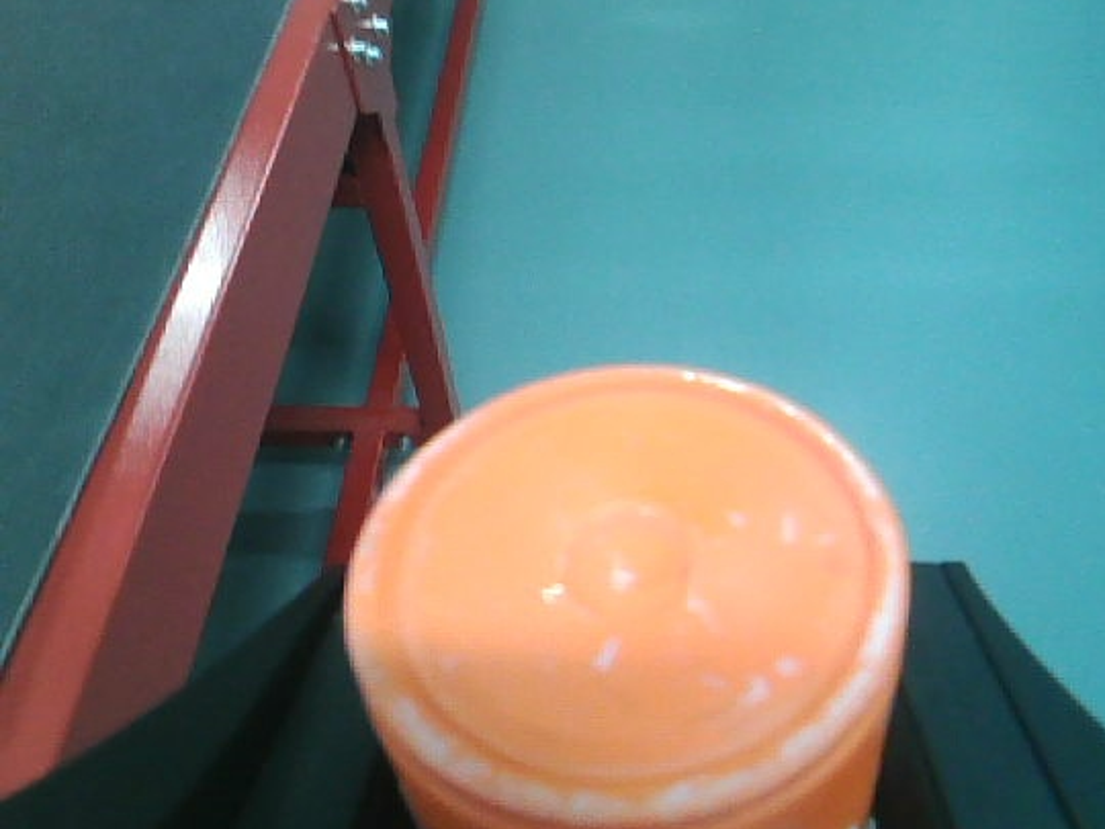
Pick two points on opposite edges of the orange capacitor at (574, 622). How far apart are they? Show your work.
Real size ≈ 5.2 cm
Endpoints: (344, 622), (907, 622)
Size in pixels = 907 − 344 = 563 px
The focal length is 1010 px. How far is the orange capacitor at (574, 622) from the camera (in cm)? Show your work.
Distance from the camera = focal length × real size ÷ size in pixels = 1010 × 5.2 ÷ 563 = 9.3 cm
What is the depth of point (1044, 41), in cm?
208.5
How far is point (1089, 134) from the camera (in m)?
1.876
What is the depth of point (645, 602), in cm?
9.3
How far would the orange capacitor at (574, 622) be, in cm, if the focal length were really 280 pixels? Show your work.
Distance from the camera = focal length × real size ÷ size in pixels = 280 × 5.2 ÷ 563 = 2.6 cm
